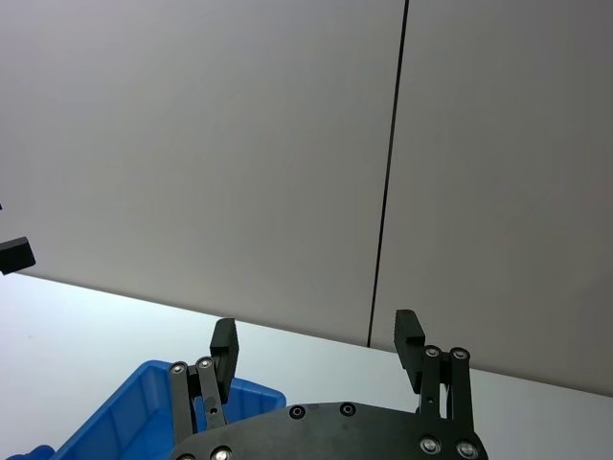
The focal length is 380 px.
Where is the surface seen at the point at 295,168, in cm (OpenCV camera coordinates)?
(-1.3, -8.5, 51.1)

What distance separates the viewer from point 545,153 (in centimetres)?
41.6

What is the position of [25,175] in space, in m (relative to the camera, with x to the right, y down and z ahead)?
(-0.488, -0.096, 0.652)

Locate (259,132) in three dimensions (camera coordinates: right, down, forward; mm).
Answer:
(-61, -132, 507)

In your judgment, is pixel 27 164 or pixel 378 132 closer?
pixel 378 132

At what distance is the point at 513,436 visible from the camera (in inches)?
17.47

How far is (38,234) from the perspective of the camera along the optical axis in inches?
27.50

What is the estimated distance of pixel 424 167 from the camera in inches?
18.20

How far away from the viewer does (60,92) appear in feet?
1.862

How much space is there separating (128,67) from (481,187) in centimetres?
49.5

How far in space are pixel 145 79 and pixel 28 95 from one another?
0.220m

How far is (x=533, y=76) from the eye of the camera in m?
0.393

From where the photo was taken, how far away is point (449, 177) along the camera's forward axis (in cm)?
45.8

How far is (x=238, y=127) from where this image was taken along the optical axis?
0.512 metres

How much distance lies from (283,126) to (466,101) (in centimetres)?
22.3

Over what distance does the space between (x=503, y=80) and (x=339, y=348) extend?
414mm

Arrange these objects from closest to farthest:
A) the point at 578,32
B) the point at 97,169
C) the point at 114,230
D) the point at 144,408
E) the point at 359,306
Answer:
1. the point at 578,32
2. the point at 144,408
3. the point at 359,306
4. the point at 97,169
5. the point at 114,230

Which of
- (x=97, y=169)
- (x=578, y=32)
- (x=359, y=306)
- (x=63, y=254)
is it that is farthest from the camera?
(x=63, y=254)

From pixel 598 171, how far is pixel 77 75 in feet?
2.259

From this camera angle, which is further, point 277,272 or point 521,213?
point 277,272

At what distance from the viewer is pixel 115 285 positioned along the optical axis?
27.20 inches

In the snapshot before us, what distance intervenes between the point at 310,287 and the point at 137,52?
1.350 ft

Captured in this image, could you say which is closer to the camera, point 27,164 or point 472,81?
point 472,81
